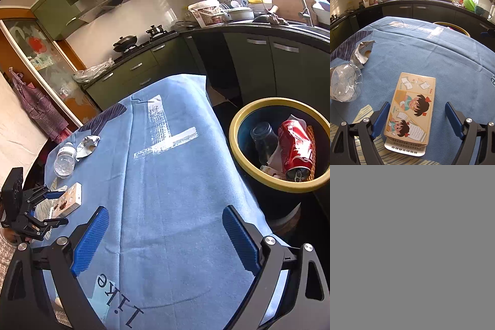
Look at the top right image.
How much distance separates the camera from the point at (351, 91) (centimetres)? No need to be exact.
Around 11 cm.

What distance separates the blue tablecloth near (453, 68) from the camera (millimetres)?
Close to 160 mm.

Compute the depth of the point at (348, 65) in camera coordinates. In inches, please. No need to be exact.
About 4 in from the camera.

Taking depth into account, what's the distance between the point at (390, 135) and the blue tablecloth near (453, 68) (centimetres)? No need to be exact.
About 16 cm, straight-line.

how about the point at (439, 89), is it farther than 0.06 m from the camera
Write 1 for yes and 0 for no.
1

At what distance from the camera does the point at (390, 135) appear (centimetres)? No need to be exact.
Its depth is about 9 cm.

